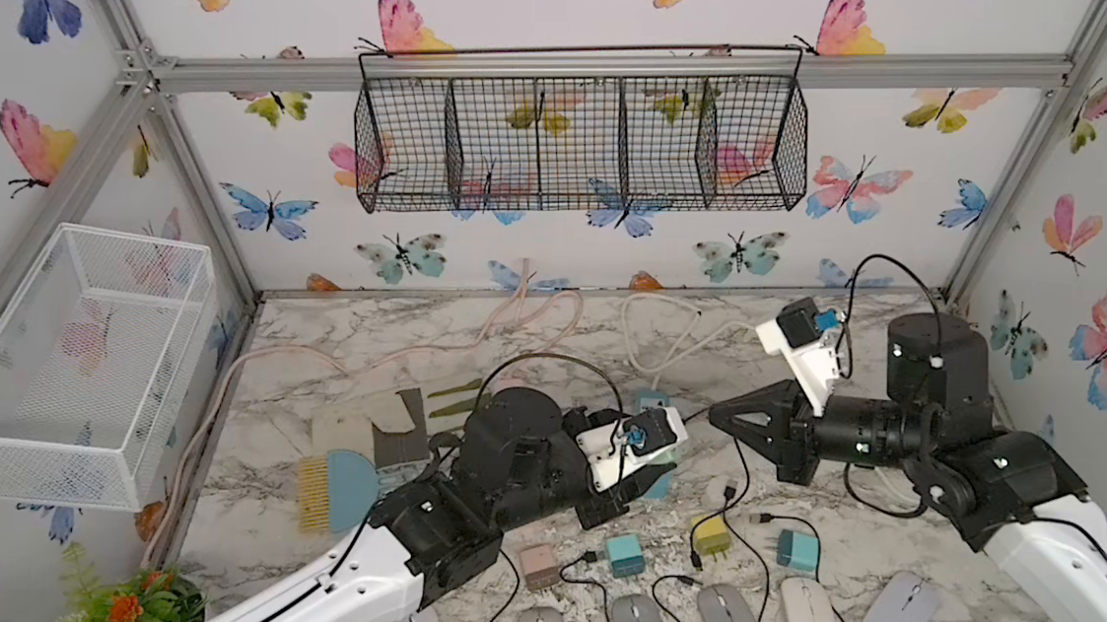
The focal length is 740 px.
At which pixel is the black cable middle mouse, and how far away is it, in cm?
(683, 579), 92.0 cm
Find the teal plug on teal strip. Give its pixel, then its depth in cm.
(802, 551), 92.9 cm
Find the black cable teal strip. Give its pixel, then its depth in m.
(820, 589), 0.902 m
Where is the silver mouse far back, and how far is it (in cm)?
(727, 617), 87.1 cm
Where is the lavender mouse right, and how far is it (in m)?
(899, 613), 0.879 m
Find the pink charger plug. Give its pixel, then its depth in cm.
(539, 564), 91.5 cm
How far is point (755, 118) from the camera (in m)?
0.98
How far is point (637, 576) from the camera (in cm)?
91.7
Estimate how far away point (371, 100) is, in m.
0.96
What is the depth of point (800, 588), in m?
0.89
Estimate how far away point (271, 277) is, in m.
1.25
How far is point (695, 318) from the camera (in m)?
1.20
